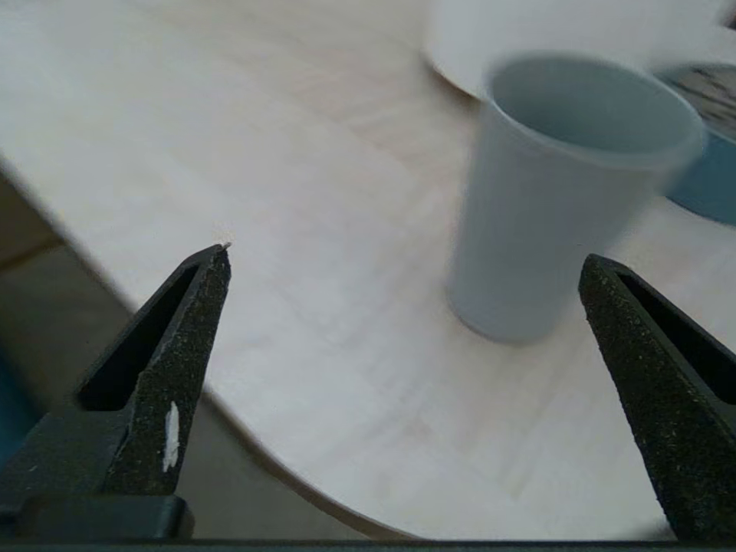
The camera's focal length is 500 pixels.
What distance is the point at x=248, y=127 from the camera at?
37.3 cm
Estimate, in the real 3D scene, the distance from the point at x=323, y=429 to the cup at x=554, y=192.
12.9 cm
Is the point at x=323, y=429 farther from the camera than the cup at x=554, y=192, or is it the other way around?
the point at x=323, y=429
